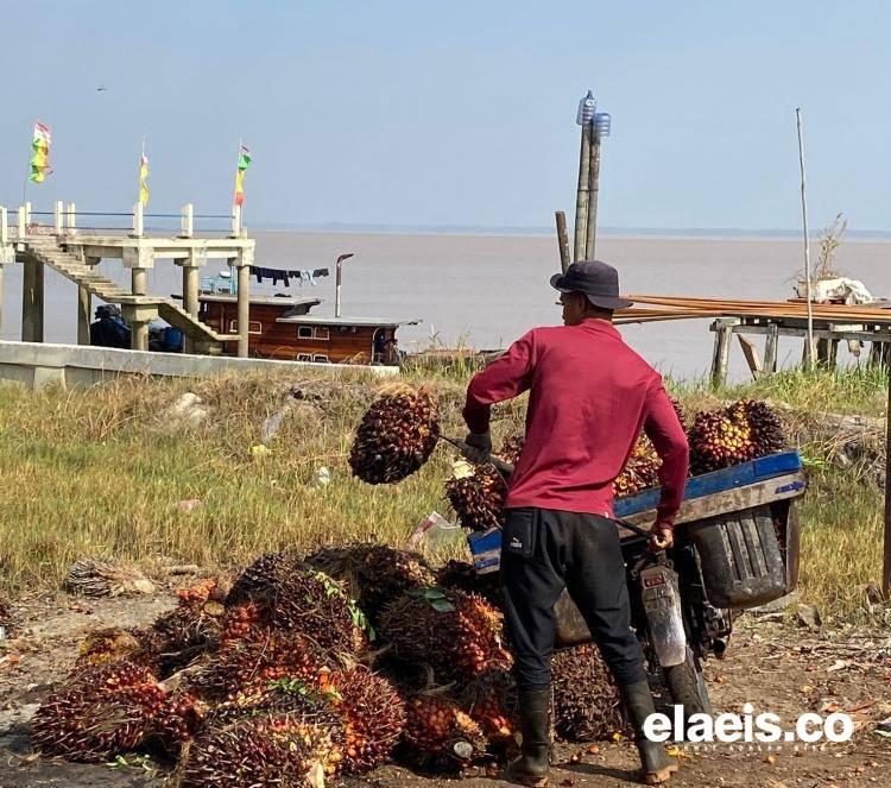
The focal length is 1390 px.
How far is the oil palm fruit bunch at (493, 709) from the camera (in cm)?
609.0
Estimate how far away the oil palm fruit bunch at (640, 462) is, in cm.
705.9
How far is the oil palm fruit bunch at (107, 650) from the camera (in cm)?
684.0
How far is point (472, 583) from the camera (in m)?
6.852
